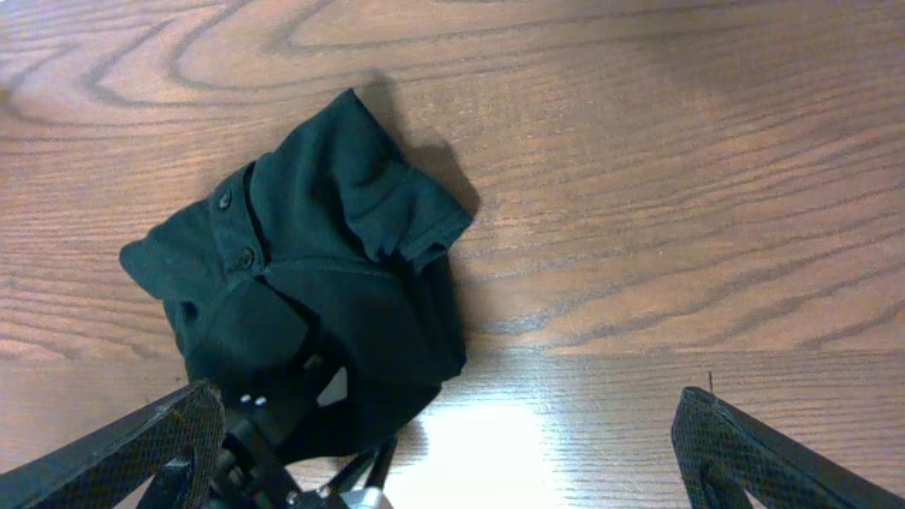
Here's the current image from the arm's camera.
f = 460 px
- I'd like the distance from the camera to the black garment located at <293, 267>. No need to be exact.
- About 11 inches.
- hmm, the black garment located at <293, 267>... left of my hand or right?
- Left.
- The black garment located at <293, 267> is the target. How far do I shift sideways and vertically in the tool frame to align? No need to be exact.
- Left: 4 inches, then down: 2 inches.
